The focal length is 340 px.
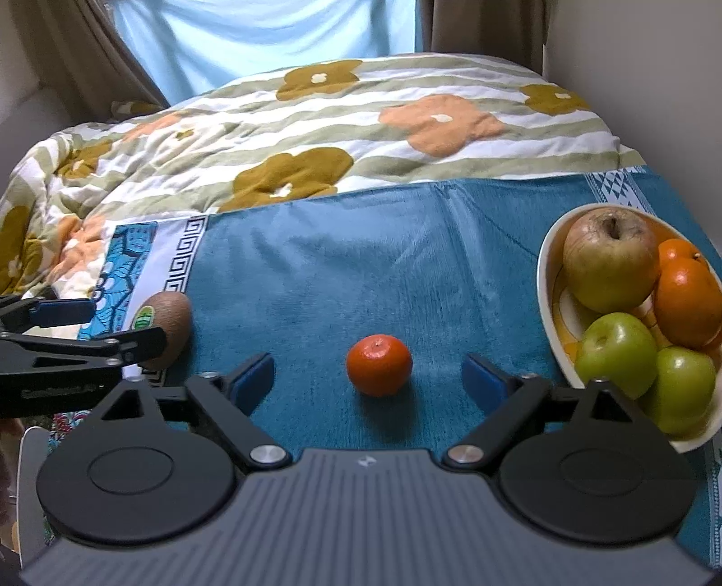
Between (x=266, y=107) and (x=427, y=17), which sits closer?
(x=266, y=107)

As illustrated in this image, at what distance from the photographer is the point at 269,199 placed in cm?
62.6

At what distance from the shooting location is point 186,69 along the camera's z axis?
1152mm

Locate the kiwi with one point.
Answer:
(167,325)

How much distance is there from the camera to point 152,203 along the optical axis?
68.7cm

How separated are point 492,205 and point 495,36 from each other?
4.192ft

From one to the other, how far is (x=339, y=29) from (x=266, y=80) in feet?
1.566

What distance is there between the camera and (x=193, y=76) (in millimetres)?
1189

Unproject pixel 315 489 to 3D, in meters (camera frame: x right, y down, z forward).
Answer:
(-0.008, 0.035, 0.048)

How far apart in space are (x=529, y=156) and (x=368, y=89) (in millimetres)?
494

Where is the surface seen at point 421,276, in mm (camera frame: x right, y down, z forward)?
(41, -1, 242)

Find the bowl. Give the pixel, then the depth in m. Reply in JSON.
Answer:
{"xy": [548, 289], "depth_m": 0.194}

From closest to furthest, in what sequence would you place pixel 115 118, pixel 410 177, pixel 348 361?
1. pixel 348 361
2. pixel 410 177
3. pixel 115 118

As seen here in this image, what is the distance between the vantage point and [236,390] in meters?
0.096

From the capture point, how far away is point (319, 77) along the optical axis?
0.932 metres

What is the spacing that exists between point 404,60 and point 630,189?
92.1 centimetres

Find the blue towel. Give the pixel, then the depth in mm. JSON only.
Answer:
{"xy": [361, 271], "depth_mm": 251}

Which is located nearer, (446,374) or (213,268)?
(446,374)

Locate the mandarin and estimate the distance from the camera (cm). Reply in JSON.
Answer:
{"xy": [379, 364], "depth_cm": 17.8}

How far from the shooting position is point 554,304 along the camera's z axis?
0.206 m

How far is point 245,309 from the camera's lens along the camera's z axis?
0.791 feet
